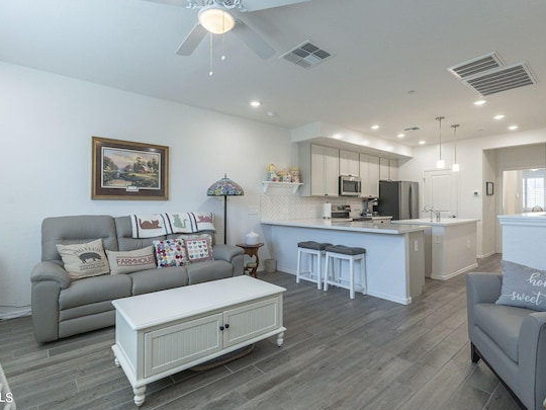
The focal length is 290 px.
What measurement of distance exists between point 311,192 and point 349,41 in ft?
10.7

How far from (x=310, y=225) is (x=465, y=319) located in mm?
2109

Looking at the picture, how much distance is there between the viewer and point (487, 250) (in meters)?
6.76

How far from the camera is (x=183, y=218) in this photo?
12.9ft

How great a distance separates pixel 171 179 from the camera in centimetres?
415

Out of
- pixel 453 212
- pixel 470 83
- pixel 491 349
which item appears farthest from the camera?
pixel 453 212

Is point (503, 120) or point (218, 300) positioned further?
point (503, 120)

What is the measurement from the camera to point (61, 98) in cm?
326

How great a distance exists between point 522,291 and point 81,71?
4497 mm

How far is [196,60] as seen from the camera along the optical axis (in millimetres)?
2915

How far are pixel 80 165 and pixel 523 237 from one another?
182 inches

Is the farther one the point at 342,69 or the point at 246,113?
the point at 246,113

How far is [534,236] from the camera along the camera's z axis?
8.13 feet

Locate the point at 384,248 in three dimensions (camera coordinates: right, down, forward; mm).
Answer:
(1409, 549, 3708)

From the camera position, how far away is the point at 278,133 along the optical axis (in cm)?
551

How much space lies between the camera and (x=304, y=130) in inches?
214

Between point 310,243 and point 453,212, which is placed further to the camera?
point 453,212

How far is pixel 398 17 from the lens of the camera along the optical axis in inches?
89.7

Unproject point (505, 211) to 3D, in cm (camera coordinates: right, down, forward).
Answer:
(572, 14, 732)

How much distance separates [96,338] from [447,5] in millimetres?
3969

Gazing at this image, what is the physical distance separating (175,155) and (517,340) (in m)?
4.05

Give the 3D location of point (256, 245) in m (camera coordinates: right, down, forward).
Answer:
(-0.27, 0.64, 4.55)

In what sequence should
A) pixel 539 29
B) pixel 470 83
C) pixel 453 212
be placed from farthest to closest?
pixel 453 212
pixel 470 83
pixel 539 29
